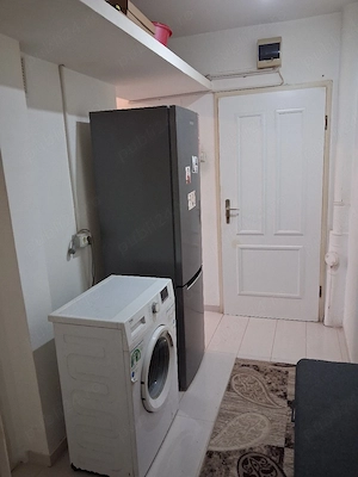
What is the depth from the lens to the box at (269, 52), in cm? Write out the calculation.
Opposite edges: (269, 38), (269, 67)
True size across the view ≈ 24.1 cm
Apparent size = 67 - 38 = 29 px
Focal length ≈ 370 px
Distance = focal length · true size / apparent size = 370 · 24.1 / 29 = 307.5 cm
